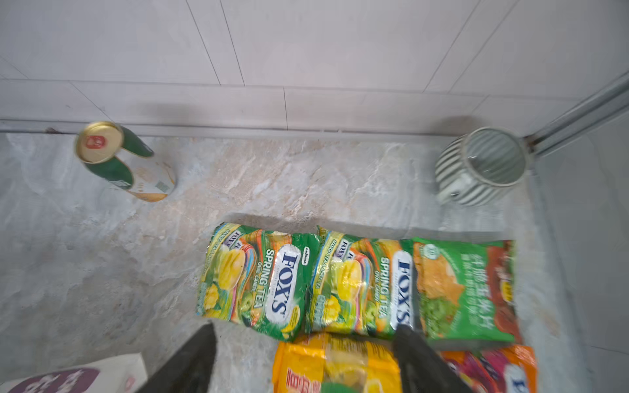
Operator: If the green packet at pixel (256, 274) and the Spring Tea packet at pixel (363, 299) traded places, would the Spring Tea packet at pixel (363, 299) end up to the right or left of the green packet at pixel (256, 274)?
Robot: left
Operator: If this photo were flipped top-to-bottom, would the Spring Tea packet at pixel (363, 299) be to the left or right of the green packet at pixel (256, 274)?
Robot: right
